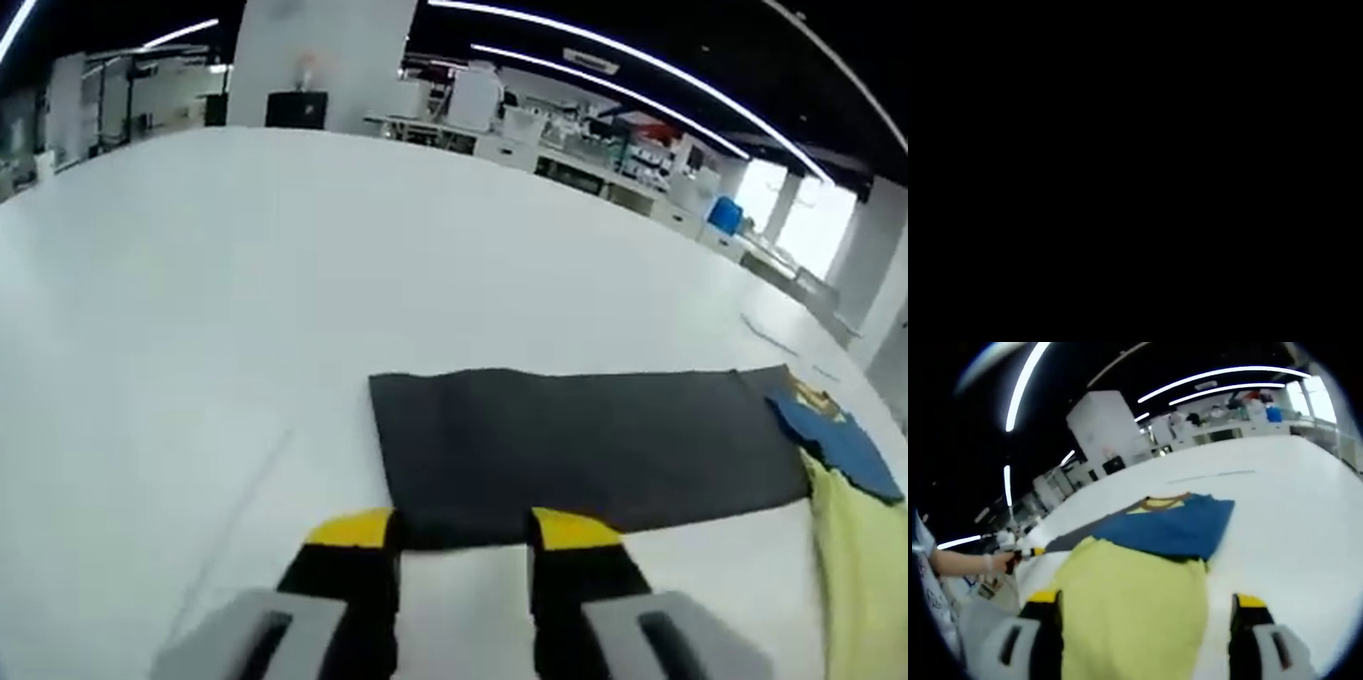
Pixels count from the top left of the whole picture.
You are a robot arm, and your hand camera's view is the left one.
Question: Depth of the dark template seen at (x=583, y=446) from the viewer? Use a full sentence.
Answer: The dark template seen at (x=583, y=446) sits 172 millimetres from the camera.

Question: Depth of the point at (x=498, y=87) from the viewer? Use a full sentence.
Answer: The point at (x=498, y=87) sits 1904 millimetres from the camera.

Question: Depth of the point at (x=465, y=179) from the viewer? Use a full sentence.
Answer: The point at (x=465, y=179) sits 646 millimetres from the camera.

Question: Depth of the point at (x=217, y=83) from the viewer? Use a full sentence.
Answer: The point at (x=217, y=83) sits 1958 millimetres from the camera.

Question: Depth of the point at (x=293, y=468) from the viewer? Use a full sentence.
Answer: The point at (x=293, y=468) sits 131 millimetres from the camera.

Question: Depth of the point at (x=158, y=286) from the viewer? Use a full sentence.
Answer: The point at (x=158, y=286) sits 201 millimetres from the camera.

